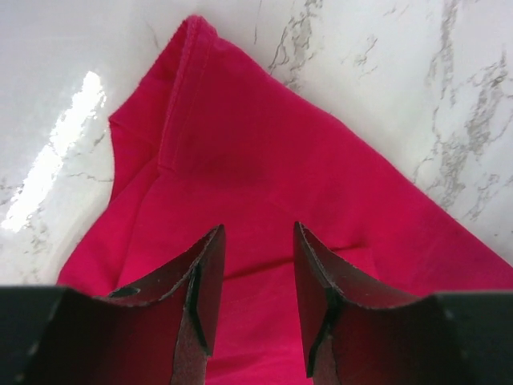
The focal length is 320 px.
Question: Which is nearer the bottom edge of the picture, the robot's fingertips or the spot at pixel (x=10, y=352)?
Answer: The spot at pixel (x=10, y=352).

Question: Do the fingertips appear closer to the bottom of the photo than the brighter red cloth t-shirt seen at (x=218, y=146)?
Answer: Yes.

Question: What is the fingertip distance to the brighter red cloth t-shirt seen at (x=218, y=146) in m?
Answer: 0.047 m.

